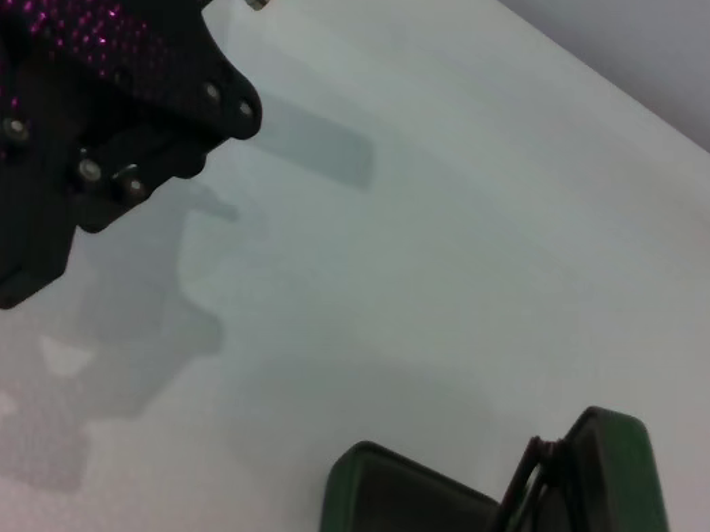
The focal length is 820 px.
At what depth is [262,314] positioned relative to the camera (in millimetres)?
317

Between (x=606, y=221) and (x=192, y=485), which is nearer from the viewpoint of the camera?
(x=192, y=485)

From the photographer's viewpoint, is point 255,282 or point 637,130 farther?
point 637,130

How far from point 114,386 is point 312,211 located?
0.443ft

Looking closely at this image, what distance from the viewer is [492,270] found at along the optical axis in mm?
424

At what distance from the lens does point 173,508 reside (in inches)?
9.86

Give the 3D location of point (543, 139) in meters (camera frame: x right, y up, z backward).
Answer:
(0.124, 0.083, -0.541)

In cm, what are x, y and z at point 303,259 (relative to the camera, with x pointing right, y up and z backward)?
(-2.2, 0.3, -34.7)

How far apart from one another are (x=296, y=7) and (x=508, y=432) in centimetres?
25.4

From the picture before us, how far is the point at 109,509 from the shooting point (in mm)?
240

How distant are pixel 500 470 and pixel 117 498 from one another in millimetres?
164

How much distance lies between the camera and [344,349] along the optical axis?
13.05 inches

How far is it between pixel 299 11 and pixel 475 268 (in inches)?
6.75

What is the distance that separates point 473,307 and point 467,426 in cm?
7.1

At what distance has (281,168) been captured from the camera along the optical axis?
0.371 m

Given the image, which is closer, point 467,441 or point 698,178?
point 467,441

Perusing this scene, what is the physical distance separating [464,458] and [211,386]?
11.2 cm

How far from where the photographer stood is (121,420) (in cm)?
25.8

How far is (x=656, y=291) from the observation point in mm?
516

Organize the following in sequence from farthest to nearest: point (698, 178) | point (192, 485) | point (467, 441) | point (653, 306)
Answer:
point (698, 178), point (653, 306), point (467, 441), point (192, 485)

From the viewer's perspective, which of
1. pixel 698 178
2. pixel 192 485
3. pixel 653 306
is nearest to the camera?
pixel 192 485

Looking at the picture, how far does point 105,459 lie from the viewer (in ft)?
0.813

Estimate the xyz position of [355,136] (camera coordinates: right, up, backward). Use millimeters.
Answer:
(0, 66, -418)
